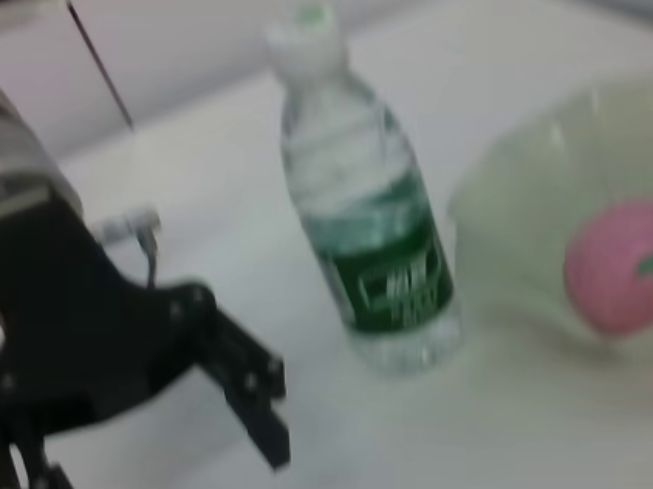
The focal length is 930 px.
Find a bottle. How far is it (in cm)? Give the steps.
Pixel: (352, 167)
Endpoints: (288, 22), (431, 365)
Size in pixels = sqrt((431 - 288)^2 + (365 - 22)^2) = 372 px
Real size: about 17.3 cm
Depth = focal length * real size / size in pixels = 930 * 17.3 / 372 = 43.2 cm
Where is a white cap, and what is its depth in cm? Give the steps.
Pixel: (307, 44)
Endpoints: (271, 58), (340, 31)
Size in pixels = sqrt((340 - 271)^2 + (58 - 31)^2) = 74 px
Real size: about 3.0 cm
Depth = focal length * real size / size in pixels = 930 * 3.0 / 74 = 37.7 cm
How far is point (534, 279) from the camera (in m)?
0.46
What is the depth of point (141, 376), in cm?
31.6
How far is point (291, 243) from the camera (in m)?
0.60
